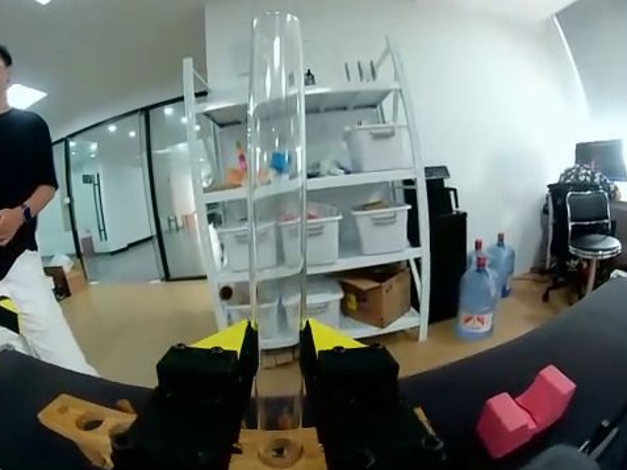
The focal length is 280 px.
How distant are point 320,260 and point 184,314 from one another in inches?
62.98

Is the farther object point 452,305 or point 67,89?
point 67,89

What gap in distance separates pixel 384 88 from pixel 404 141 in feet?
0.970

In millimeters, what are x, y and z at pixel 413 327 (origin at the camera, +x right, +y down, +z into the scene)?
(655, 602, 1657)

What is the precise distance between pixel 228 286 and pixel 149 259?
2729mm

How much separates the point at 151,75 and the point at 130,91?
0.406 metres

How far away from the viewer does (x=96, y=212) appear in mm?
3342

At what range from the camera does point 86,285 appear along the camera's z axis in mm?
2927

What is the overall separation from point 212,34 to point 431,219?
6.740ft

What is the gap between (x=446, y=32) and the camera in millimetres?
1606

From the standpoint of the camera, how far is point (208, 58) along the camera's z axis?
1.649 metres

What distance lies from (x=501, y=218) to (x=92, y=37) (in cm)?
413.5

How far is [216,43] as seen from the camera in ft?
5.357

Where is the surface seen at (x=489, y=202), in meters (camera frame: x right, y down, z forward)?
(1.404, -0.234, 1.875)

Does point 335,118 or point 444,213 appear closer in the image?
point 444,213

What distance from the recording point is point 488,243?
1.934m

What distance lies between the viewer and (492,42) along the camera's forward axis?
1.602 m

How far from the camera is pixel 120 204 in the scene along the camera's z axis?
3.290 metres

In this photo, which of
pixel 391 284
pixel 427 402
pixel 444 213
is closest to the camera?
pixel 427 402

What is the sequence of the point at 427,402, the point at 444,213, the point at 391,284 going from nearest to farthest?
the point at 427,402
the point at 391,284
the point at 444,213

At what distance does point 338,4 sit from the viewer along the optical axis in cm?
156.9

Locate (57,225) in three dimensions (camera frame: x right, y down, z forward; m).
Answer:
(-4.090, -0.099, 3.047)

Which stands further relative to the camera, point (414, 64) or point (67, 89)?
point (67, 89)
